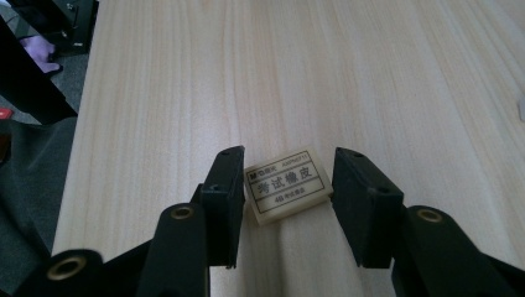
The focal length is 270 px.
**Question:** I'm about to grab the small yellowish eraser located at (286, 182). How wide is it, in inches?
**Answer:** 1.2

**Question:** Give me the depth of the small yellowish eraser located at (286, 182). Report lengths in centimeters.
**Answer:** 10.7

